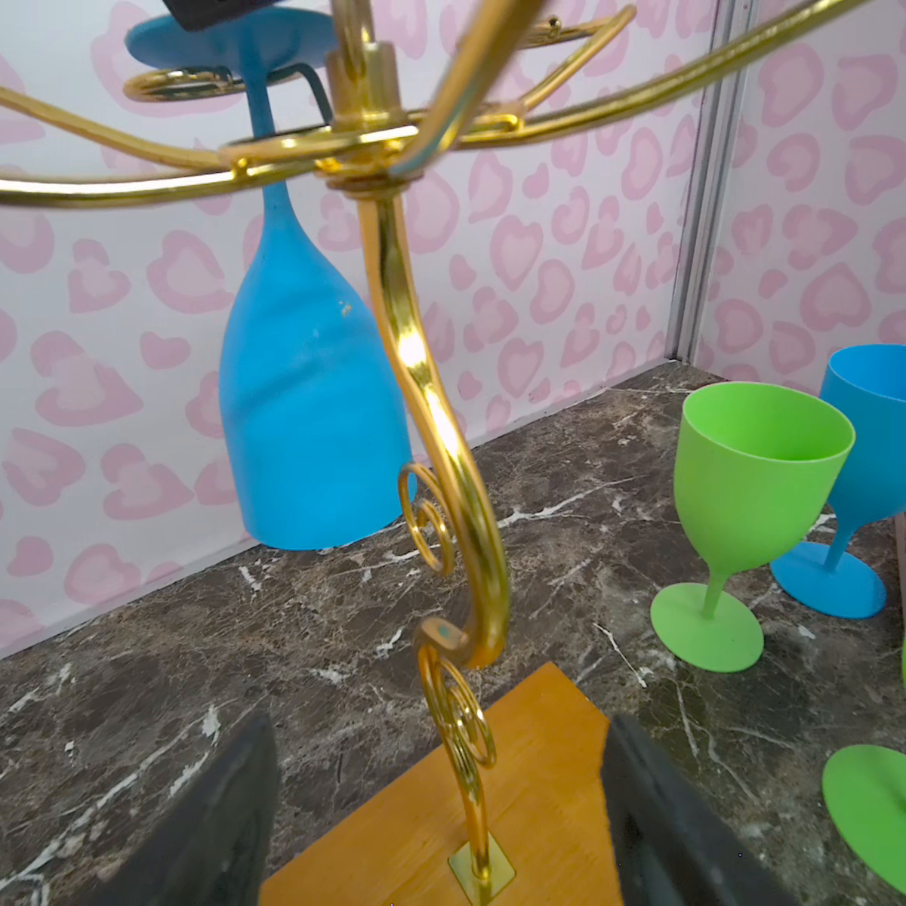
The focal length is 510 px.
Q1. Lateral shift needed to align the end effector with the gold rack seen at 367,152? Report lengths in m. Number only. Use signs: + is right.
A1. -0.010

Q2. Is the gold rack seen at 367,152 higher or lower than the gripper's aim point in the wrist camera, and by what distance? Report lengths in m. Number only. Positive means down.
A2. -0.091

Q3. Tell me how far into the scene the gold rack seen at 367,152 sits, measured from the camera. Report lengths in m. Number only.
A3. 0.082

